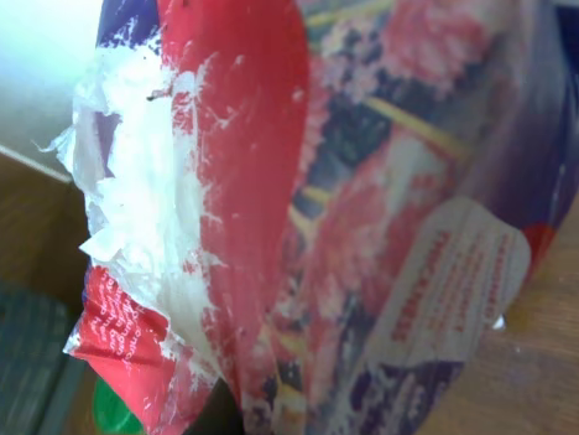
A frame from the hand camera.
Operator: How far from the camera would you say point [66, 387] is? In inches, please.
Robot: ~19.0 in
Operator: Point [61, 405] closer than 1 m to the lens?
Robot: Yes
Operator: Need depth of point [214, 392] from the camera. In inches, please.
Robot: ~2.7 in
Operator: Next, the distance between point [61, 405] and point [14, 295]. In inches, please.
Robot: ~5.8 in
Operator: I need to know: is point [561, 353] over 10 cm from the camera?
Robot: Yes
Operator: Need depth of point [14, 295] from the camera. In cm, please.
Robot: ~45.6 cm
